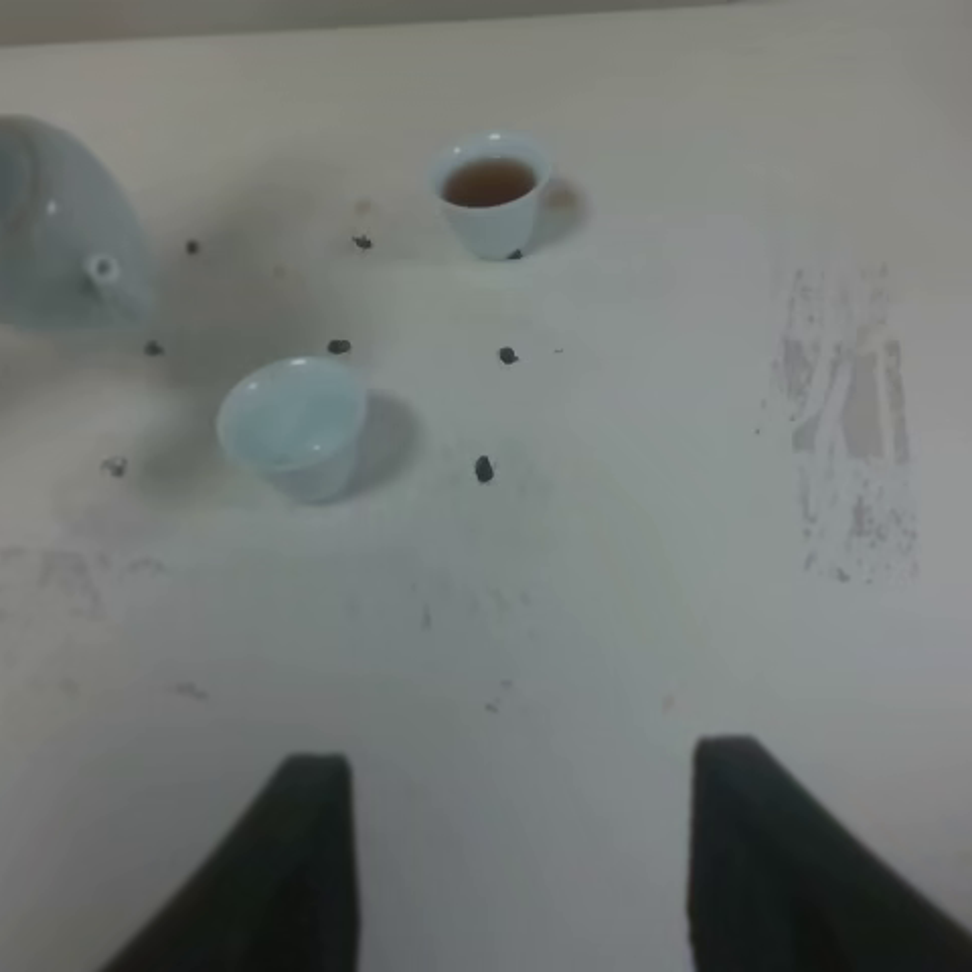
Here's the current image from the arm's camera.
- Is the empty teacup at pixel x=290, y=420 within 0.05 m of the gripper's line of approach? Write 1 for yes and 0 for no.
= 0
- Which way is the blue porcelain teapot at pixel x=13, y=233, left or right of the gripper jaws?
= left
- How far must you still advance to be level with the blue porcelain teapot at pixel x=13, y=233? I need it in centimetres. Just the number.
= 31.6
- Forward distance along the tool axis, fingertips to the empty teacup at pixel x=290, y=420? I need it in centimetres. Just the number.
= 36.4
